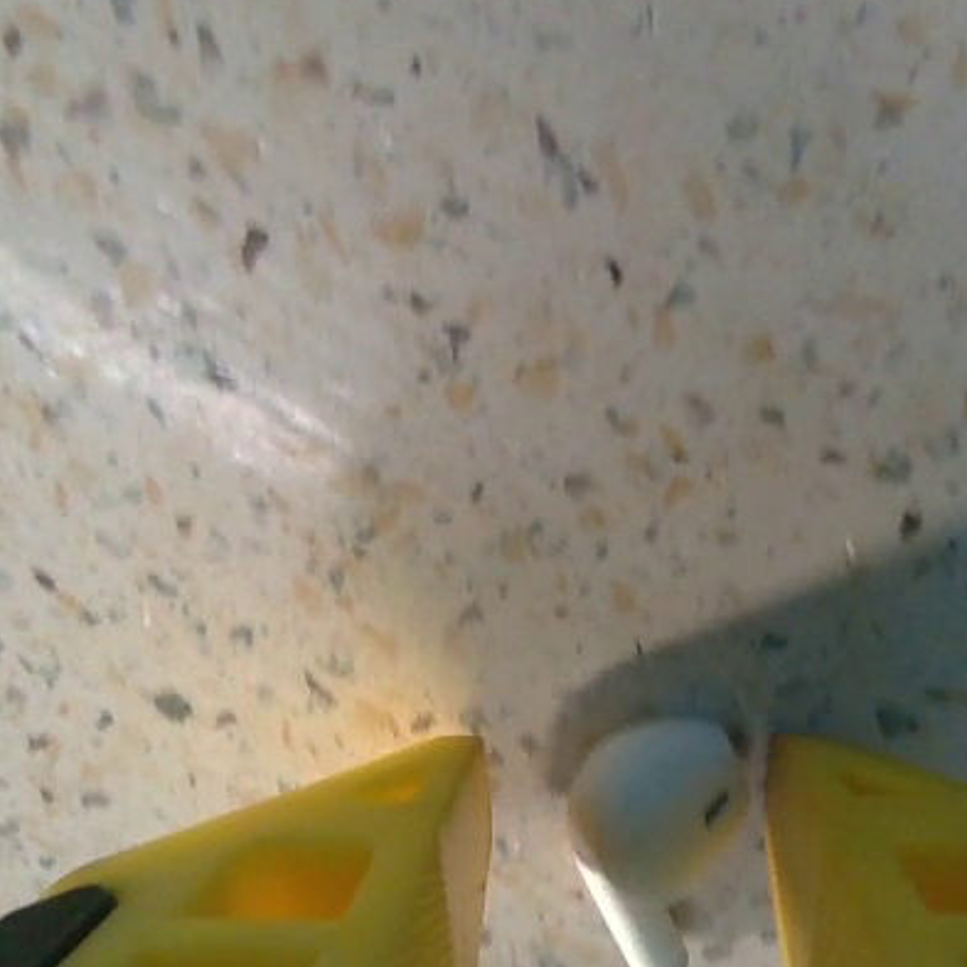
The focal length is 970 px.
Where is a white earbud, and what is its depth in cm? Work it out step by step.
Location: (655, 800)
Edges: (569, 813), (707, 866)
Size in the image = sqrt((707 - 569)**2 + (866 - 813)**2) = 148 px
Actual size ~ 1.4 cm
Distance from the camera = focal length * actual size / size in the image = 970 * 1.4 / 148 = 9.2 cm
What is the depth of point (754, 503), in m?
0.084
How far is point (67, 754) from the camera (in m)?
0.098
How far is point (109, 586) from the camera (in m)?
0.091
